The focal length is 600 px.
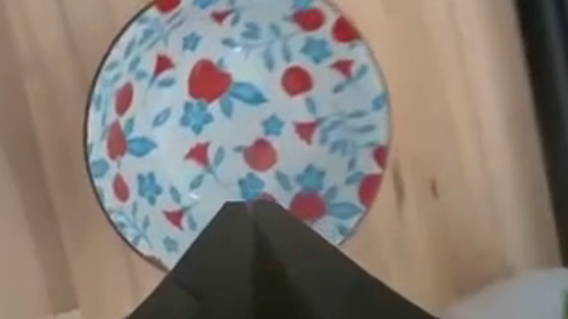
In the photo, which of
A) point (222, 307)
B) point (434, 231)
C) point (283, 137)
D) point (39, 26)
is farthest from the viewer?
point (434, 231)

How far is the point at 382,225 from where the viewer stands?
0.32m

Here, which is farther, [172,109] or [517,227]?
[517,227]

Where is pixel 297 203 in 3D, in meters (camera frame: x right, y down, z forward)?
(0.005, 0.021, 0.291)

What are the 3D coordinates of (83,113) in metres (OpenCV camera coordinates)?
(-0.092, -0.021, 0.263)

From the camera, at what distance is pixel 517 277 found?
310 mm

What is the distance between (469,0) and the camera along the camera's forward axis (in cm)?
32.3

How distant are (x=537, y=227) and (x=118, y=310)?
227mm

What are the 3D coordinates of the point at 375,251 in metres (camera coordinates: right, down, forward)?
(0.045, 0.047, 0.317)

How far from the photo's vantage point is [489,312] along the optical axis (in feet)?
0.91

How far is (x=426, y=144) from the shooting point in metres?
0.32

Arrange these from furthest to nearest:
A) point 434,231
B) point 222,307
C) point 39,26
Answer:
point 434,231
point 39,26
point 222,307

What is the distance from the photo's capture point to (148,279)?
279 mm

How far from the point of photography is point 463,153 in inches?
12.96

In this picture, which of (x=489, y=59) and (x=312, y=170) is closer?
(x=312, y=170)

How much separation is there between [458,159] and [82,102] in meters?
0.20

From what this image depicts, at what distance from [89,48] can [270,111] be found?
89mm

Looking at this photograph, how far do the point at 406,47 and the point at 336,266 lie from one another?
0.817 feet

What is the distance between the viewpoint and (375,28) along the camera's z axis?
1.008 ft

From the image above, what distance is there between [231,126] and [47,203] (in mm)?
92

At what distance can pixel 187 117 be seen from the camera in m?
0.27

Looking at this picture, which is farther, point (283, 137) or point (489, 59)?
point (489, 59)

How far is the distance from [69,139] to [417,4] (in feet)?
0.61
